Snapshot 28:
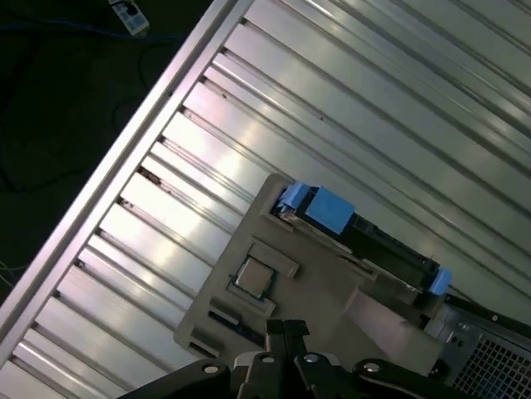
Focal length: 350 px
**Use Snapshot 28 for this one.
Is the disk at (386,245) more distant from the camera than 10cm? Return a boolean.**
true

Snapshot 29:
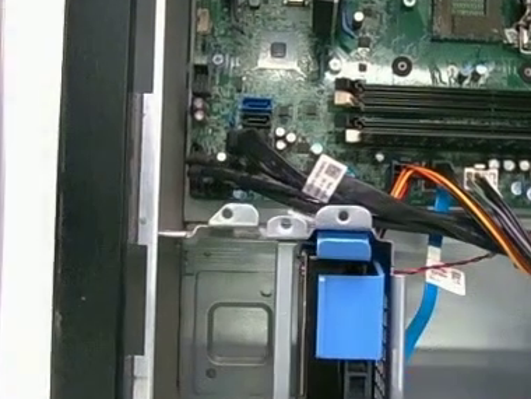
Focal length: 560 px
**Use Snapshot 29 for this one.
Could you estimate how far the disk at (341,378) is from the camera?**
Somewhere near 17.3cm.

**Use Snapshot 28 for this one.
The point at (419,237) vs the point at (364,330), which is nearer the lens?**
The point at (364,330), it seems.

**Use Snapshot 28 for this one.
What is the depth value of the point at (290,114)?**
38.4cm, roughly.

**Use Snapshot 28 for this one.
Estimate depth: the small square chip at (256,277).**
Roughly 35.6cm.

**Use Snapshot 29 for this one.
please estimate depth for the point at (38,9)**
About 35.0cm from the camera.

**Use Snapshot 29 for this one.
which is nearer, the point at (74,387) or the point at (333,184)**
The point at (74,387) sits closer.

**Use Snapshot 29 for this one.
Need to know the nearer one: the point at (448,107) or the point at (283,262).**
The point at (283,262) is closer.

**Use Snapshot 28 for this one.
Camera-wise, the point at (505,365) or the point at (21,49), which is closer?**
The point at (505,365) is nearer.

